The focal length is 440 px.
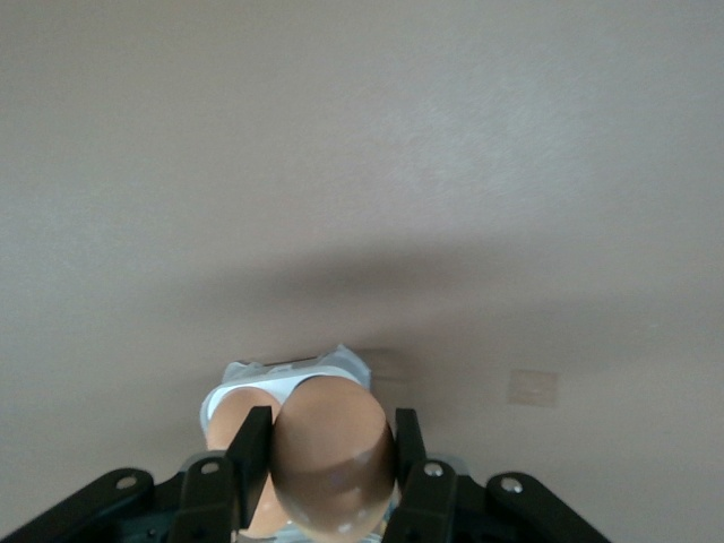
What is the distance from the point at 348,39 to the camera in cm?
25.5

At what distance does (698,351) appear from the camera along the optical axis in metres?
0.254

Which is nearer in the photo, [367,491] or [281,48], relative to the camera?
[367,491]

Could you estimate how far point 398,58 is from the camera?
25.3 centimetres

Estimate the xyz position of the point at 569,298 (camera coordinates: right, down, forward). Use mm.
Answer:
(122, 15, 260)

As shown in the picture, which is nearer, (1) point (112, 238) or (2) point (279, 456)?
(2) point (279, 456)

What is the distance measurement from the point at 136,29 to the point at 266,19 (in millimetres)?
85

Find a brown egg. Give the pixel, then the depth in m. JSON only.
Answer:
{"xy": [333, 453], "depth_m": 0.135}

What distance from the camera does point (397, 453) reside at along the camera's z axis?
13.3 cm

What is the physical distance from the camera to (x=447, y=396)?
0.912ft

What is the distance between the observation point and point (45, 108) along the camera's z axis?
28.6 cm

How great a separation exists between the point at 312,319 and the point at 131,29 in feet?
0.704

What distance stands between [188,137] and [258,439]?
8.31 inches

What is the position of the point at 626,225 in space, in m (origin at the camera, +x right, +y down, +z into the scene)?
(0.150, -0.027, 0.250)

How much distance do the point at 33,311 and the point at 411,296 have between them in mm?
268

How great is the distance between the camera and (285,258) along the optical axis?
0.916 ft

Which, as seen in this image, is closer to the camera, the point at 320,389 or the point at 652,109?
the point at 320,389

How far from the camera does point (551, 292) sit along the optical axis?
26.1 centimetres

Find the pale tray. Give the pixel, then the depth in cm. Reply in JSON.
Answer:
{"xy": [244, 380], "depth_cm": 26.2}
